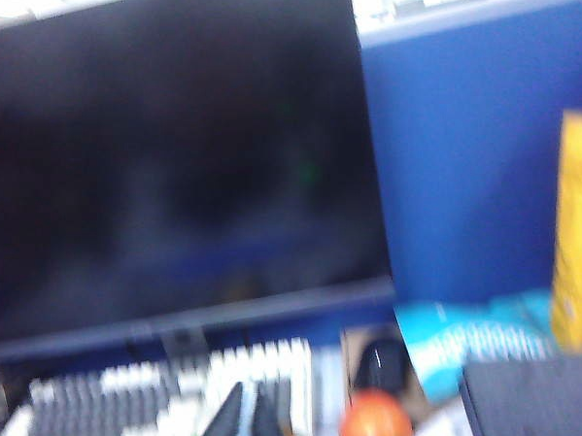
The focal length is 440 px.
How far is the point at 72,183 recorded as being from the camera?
46.8 cm

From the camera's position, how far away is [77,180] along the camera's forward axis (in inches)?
18.37

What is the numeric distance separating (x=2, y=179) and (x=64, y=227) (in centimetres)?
7.8

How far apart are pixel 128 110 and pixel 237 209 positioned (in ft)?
0.49

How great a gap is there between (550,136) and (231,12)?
1.338 feet

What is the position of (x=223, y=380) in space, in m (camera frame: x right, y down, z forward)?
(-0.093, 0.226, 0.620)

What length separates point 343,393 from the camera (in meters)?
0.62

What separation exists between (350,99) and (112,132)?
241 millimetres

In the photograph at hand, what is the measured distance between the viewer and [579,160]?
455mm

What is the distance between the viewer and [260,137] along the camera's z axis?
45.1 centimetres

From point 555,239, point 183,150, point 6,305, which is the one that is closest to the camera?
point 183,150

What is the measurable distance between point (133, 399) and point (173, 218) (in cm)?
30.1

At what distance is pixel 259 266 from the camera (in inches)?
20.35

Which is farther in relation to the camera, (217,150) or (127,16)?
(217,150)

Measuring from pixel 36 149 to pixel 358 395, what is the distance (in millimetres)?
472

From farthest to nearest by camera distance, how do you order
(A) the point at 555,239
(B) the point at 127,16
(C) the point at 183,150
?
(A) the point at 555,239
(C) the point at 183,150
(B) the point at 127,16

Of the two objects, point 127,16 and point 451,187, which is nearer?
point 127,16

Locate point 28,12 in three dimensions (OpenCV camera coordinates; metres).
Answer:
(-0.238, -0.187, 0.397)

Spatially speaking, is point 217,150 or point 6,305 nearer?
point 217,150

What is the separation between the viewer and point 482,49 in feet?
1.64

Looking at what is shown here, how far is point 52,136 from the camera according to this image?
44.6cm

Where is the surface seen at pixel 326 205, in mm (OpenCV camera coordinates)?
(39, -14, 484)

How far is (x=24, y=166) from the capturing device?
1.506ft
